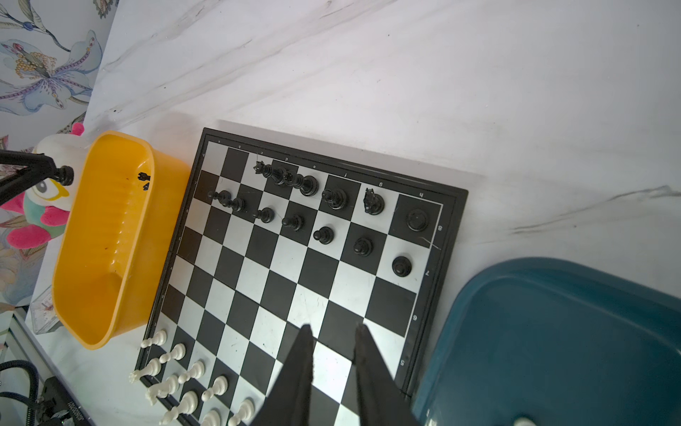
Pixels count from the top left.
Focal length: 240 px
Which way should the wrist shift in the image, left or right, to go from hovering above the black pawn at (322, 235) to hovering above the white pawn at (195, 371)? left
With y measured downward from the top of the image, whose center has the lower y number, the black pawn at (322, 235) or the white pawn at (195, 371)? the black pawn
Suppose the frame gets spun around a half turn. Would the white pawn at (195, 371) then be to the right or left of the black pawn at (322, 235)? right
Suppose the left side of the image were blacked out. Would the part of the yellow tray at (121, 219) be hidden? yes
